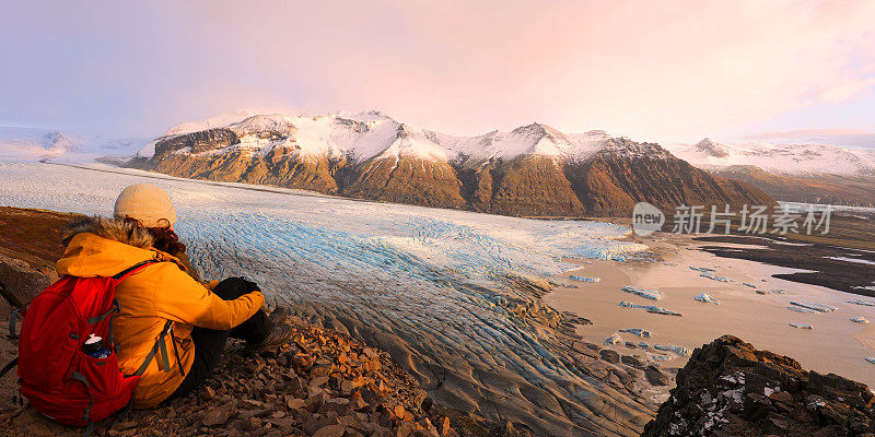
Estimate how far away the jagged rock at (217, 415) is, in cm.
278.5
